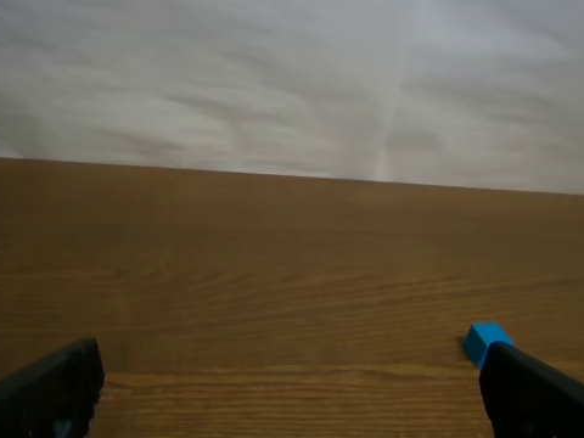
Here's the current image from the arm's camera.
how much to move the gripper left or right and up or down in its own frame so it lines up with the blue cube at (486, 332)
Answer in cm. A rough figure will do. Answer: right 16 cm / down 16 cm
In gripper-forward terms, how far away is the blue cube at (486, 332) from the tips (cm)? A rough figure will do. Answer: 20 cm
